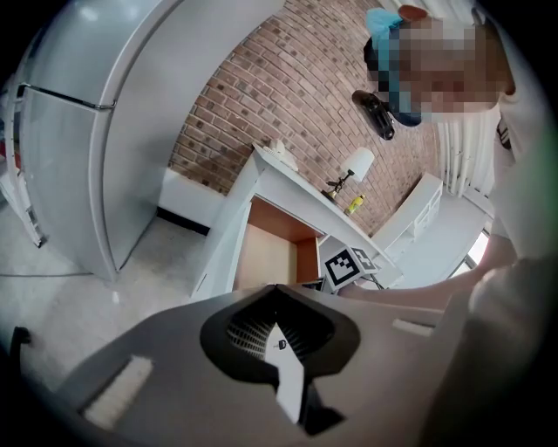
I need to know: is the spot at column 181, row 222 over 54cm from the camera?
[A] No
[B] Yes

B

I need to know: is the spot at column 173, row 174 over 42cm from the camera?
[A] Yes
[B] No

A

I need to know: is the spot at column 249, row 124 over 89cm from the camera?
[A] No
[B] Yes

A

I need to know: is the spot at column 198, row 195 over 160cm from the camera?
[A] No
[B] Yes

A

